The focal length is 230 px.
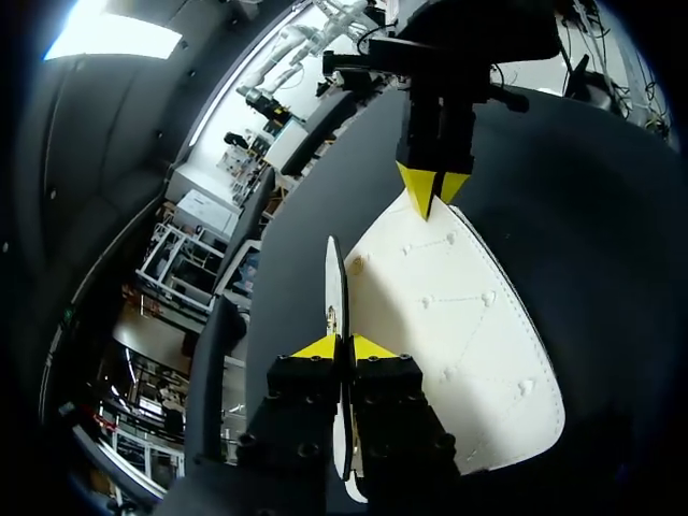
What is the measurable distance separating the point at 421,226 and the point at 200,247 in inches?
187.75

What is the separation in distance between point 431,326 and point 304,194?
1.961ft

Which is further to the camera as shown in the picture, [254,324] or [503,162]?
[254,324]

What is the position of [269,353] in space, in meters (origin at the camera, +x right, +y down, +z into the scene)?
(-0.134, 0.175, 0.368)

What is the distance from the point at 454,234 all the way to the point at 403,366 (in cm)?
8.6

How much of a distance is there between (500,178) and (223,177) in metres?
6.367

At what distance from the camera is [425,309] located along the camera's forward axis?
125mm

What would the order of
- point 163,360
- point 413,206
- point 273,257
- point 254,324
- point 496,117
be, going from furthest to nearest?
point 163,360
point 273,257
point 254,324
point 496,117
point 413,206

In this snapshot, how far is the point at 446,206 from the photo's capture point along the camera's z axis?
0.445 feet

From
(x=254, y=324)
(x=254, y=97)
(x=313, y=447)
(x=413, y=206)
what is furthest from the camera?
(x=254, y=97)

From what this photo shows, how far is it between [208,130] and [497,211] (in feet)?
20.674

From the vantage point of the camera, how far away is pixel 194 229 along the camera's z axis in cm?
418.1

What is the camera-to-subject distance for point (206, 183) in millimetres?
4919

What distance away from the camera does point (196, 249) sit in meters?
3.816

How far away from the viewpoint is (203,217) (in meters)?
4.368

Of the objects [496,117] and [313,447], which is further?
[496,117]

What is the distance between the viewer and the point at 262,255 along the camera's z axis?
0.702 meters

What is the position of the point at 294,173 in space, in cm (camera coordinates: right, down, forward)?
(-34.0, -56.3, 146.6)

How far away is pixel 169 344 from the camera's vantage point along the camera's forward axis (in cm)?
331.6

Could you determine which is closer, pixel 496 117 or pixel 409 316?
pixel 409 316

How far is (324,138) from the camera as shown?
1326 millimetres

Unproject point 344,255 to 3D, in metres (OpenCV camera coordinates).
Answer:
(0.001, -0.001, 0.323)

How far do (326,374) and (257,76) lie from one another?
165.1 centimetres
